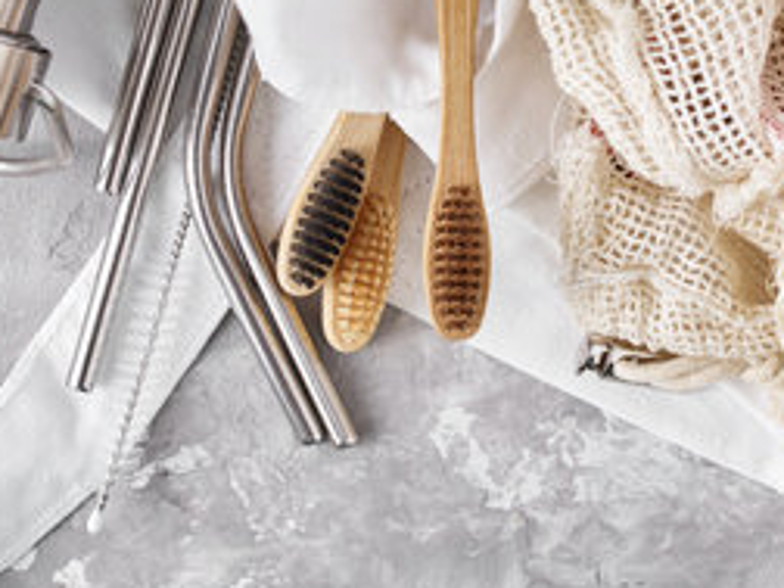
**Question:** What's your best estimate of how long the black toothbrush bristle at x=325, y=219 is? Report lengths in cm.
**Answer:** 3 cm

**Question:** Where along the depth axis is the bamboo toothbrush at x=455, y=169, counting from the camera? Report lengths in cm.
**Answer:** 48 cm

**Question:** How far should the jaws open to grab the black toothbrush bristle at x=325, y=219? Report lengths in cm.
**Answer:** 1 cm

